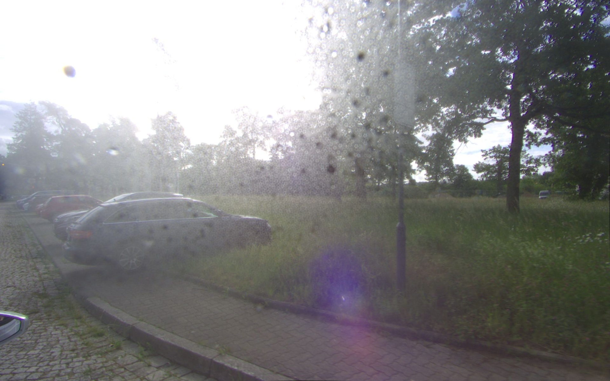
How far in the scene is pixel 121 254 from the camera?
19.8ft

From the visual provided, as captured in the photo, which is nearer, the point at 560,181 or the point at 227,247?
the point at 227,247

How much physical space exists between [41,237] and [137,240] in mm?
7616

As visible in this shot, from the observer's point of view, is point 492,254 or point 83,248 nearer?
point 492,254

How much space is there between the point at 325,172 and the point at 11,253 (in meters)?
22.0

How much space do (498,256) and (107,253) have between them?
6.64m

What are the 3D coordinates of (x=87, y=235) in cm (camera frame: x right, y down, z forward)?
(-414, 72, 593)

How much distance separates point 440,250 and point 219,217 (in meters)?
4.90

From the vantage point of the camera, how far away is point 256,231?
8.00 metres

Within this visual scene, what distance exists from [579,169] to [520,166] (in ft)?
75.7

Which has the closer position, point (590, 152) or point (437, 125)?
point (437, 125)

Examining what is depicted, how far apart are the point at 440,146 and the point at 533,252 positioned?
60.5ft

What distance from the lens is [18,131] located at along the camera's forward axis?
78.6m

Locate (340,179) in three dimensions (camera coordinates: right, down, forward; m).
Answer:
(4.02, -1.89, 35.95)

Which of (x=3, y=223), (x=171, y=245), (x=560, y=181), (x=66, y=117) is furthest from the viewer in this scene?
(x=66, y=117)

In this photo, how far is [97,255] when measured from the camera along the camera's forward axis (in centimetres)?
580

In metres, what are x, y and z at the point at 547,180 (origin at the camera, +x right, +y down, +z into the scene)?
(30.03, -1.86, 38.61)

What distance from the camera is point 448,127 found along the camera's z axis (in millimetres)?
16772

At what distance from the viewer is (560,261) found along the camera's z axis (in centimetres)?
383

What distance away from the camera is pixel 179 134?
63672 mm

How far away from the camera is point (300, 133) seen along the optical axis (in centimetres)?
6348

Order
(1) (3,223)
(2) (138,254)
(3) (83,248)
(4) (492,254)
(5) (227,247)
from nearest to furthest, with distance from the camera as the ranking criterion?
(4) (492,254)
(3) (83,248)
(2) (138,254)
(5) (227,247)
(1) (3,223)

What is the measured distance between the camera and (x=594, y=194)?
3646cm
